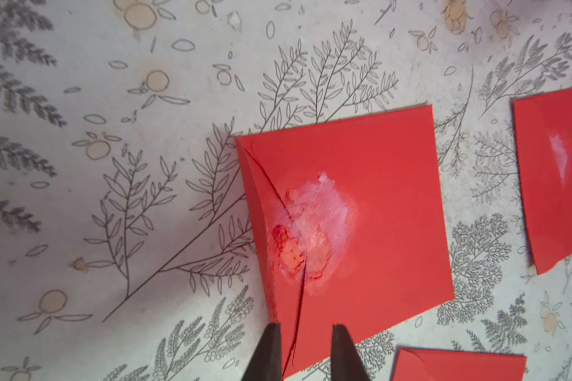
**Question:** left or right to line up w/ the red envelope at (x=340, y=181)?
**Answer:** right

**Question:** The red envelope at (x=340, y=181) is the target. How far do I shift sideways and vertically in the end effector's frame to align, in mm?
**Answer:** right 12, then up 22

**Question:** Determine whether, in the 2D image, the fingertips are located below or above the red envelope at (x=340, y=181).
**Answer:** below

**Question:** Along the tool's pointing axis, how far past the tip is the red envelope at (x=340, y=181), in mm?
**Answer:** 57

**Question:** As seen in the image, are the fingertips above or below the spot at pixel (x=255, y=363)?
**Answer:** above

